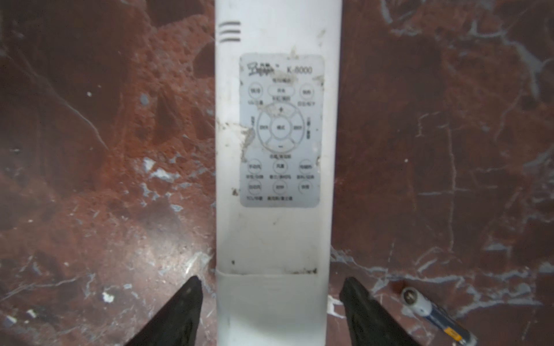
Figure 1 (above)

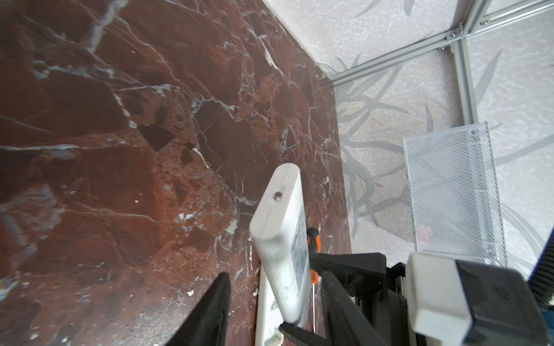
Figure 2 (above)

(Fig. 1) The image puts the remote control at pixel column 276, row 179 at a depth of 9 centimetres.
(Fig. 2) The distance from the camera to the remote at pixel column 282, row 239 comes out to 9 centimetres.
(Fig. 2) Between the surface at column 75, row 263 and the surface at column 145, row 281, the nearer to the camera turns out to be the surface at column 75, row 263.
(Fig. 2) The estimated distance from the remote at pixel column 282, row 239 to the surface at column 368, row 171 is 72 centimetres.
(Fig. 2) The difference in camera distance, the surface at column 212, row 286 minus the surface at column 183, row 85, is -13 centimetres.
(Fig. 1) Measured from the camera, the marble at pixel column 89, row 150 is 10 centimetres away.
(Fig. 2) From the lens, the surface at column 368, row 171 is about 73 centimetres away.
